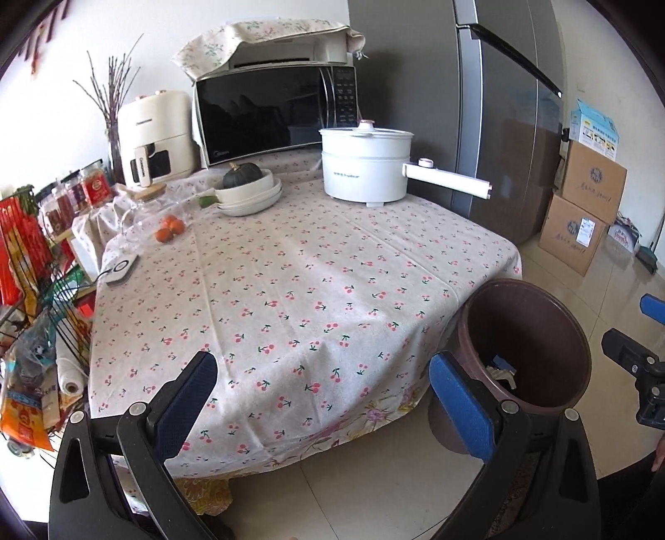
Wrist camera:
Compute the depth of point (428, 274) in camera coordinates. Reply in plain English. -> Seen from the camera, point (428, 274) lies at a depth of 35.1 cm.
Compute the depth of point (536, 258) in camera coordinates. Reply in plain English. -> Seen from the camera, point (536, 258) lies at a depth of 89.4 cm.
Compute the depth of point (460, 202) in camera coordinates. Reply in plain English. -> Seen from the camera, point (460, 202) lies at a depth of 64.2 cm.
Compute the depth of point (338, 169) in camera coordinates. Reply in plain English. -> Seen from the camera, point (338, 169) lies at a depth of 55.2 cm.
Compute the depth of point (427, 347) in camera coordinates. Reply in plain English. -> Seen from the camera, point (427, 347) lies at a depth of 32.2 cm.
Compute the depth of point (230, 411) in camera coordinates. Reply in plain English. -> Seen from the camera, point (230, 411) lies at a depth of 21.2 cm.
